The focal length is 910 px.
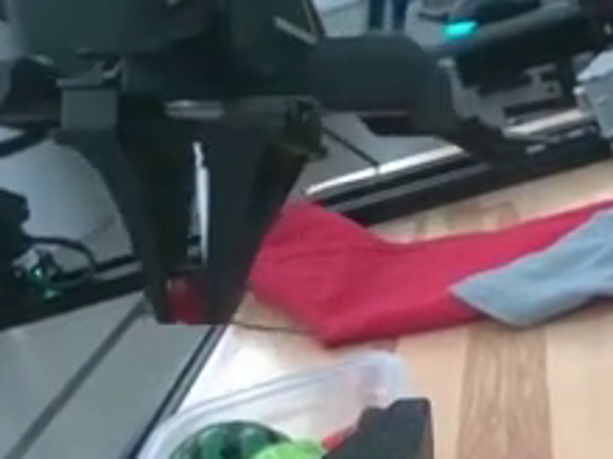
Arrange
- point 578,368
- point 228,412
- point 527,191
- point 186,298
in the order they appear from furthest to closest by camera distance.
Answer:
1. point 527,191
2. point 228,412
3. point 578,368
4. point 186,298

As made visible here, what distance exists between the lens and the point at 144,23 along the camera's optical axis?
0.300 metres

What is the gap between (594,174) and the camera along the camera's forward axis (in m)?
0.681

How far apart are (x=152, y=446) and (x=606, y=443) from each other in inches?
10.72

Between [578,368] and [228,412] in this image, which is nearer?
[578,368]

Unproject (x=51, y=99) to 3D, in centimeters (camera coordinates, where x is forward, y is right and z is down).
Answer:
(35.7, -8.8, -4.6)

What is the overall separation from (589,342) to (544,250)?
0.105 m

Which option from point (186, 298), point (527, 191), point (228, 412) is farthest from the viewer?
point (527, 191)

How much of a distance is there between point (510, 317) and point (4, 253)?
1.715 ft

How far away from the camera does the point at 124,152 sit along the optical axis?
338 mm

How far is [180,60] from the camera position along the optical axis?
326 millimetres

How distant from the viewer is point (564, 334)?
1.555ft

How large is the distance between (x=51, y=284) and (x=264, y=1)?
60.7 cm

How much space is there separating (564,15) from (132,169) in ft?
2.728

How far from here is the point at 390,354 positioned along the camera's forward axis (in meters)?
0.534

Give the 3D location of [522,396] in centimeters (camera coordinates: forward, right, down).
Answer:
(43.5, 10.6, 8.2)

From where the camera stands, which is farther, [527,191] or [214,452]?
[527,191]

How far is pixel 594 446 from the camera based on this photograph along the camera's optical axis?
0.376 metres

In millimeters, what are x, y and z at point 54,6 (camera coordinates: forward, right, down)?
(306, -75, -68)

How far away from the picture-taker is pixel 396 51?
314 mm

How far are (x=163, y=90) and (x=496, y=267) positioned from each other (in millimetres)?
302

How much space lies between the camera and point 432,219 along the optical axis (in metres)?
0.733

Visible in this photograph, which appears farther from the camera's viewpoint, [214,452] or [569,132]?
[569,132]
